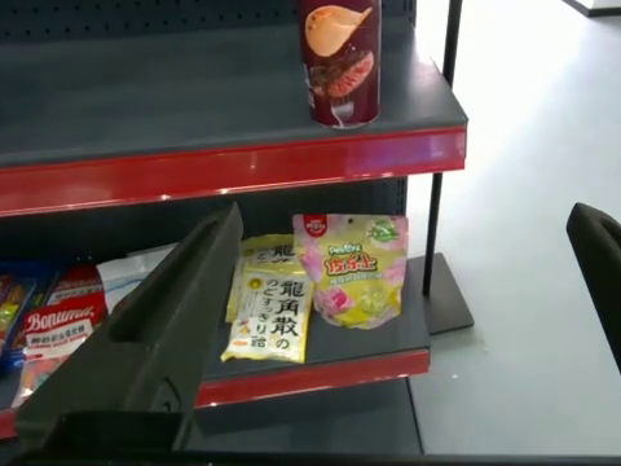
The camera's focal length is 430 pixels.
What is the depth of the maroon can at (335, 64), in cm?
36.1
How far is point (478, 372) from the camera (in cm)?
126.5
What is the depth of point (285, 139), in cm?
37.6
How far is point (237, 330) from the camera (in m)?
0.709
